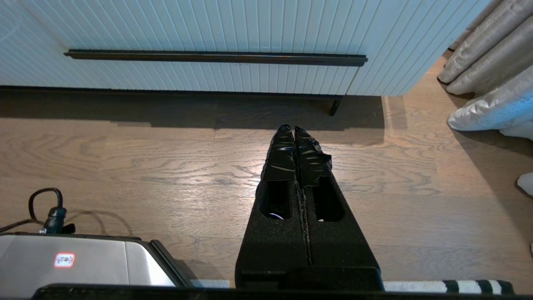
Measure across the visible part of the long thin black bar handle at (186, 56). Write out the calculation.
Real size ~ 59.1 cm
Opposite edges: (63, 53), (366, 61)
Size in pixels = sqrt((366 - 63)**2 + (61 - 53)**2) = 303 px
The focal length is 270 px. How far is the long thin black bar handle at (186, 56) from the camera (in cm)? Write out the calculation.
Depth = focal length * real size / size in pixels = 270 * 59.1 / 303 = 52.7 cm
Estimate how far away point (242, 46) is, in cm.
50.6
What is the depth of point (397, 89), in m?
0.62
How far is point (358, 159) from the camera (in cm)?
72.5
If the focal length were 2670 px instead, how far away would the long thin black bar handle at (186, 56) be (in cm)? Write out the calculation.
Depth = focal length * real size / size in pixels = 2670 * 59.1 / 303 = 520.8 cm
